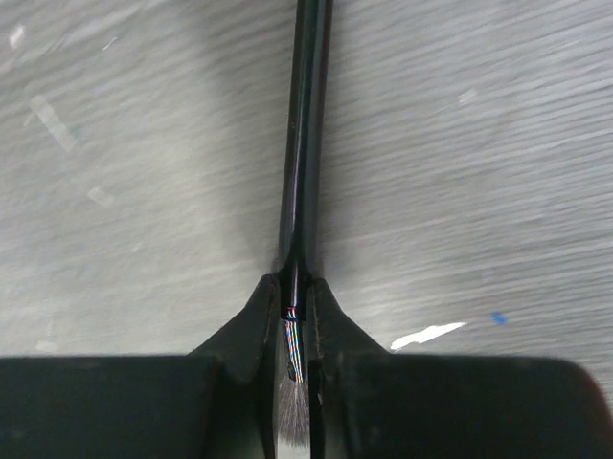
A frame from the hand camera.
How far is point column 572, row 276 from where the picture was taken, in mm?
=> 141
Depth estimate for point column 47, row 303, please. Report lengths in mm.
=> 172
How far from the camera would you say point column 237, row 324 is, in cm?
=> 9.6
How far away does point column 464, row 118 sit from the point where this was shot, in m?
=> 0.115
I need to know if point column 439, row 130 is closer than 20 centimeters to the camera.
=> Yes
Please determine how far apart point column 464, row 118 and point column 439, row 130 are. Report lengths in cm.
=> 0.7
